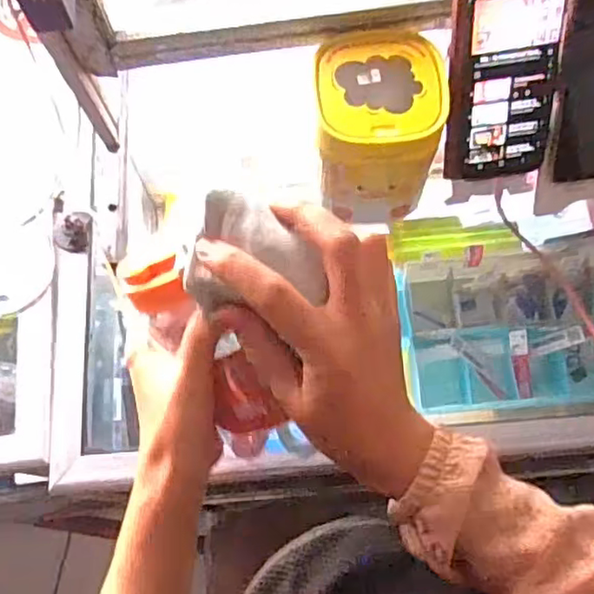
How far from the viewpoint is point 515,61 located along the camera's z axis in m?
0.495

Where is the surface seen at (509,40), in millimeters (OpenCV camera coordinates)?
(164, -198, 483)

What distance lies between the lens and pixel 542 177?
0.570m

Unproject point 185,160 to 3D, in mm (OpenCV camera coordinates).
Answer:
(-180, -221, 1006)

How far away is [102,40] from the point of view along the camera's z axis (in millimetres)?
482

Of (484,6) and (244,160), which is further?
(244,160)

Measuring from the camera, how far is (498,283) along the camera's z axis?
0.673m

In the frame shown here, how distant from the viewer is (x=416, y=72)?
495 millimetres

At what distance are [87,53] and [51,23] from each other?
94 millimetres

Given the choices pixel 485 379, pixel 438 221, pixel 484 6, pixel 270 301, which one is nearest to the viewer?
pixel 270 301

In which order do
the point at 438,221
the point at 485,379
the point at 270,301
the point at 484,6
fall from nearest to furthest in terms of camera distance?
the point at 270,301 → the point at 484,6 → the point at 485,379 → the point at 438,221

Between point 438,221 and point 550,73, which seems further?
point 438,221

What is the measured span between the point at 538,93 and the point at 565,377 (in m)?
0.307

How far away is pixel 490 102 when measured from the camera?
1.685 feet

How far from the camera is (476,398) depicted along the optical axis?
65.7 cm

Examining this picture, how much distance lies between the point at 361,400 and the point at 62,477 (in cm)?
32.2

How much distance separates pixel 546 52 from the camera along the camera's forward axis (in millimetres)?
494

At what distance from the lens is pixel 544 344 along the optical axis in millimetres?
667

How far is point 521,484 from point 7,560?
1423mm

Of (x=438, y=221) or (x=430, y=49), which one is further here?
(x=438, y=221)

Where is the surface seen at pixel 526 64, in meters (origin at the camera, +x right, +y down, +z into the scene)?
(0.183, -0.185, 0.498)

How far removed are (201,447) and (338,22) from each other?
1.144 ft

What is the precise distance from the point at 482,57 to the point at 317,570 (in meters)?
0.404
